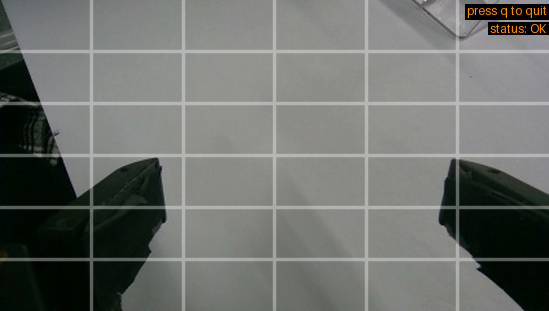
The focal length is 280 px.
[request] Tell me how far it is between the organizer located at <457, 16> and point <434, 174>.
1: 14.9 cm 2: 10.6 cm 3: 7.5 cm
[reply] 1
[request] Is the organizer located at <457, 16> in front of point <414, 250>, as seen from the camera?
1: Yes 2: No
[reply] 2
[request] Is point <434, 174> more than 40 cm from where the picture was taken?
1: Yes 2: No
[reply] 2
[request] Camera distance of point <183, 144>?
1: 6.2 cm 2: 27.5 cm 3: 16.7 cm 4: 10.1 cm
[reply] 3
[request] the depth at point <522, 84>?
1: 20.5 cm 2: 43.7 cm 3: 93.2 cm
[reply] 1
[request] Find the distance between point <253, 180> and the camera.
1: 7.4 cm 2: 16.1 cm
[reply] 2
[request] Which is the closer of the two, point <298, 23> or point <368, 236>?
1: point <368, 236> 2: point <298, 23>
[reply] 1
